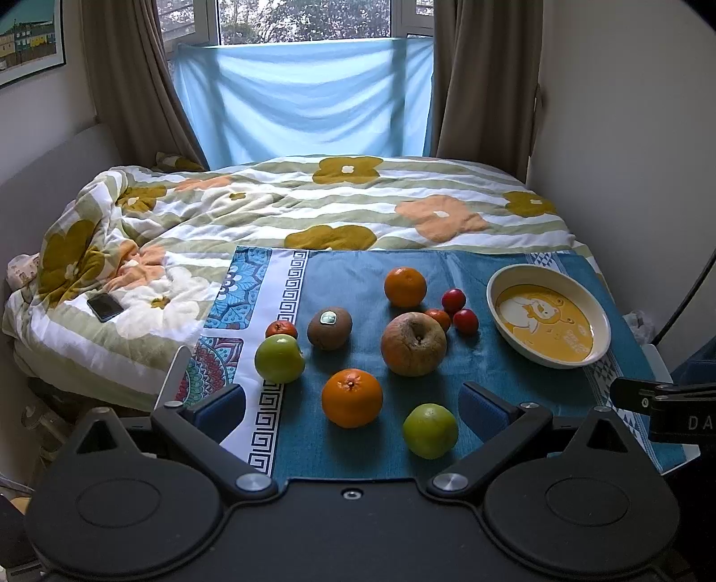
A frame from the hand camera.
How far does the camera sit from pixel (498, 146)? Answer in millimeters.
1417mm
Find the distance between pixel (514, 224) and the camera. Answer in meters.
0.980m
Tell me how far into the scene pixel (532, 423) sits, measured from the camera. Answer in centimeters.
8.4cm
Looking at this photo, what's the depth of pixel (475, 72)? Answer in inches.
45.2in
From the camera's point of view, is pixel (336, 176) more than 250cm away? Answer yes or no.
No
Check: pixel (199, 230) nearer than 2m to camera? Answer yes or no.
Yes
